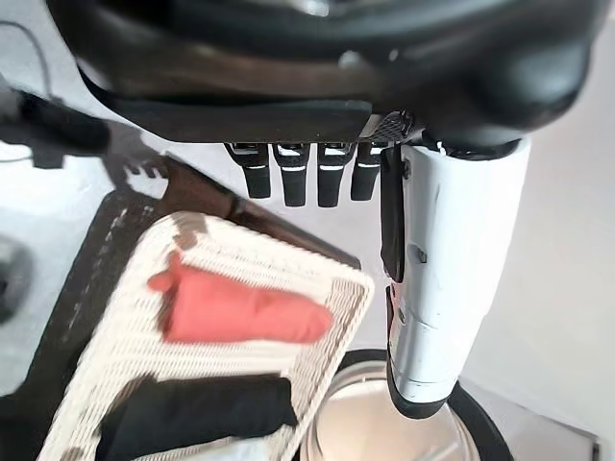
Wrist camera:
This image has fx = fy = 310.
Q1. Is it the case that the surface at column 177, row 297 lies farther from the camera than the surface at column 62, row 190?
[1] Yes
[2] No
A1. [2] No

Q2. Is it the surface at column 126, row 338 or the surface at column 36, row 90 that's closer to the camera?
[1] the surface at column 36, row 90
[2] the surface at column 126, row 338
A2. [2] the surface at column 126, row 338

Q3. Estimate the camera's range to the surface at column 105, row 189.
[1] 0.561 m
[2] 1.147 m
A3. [1] 0.561 m

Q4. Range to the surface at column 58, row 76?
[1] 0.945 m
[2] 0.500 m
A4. [2] 0.500 m

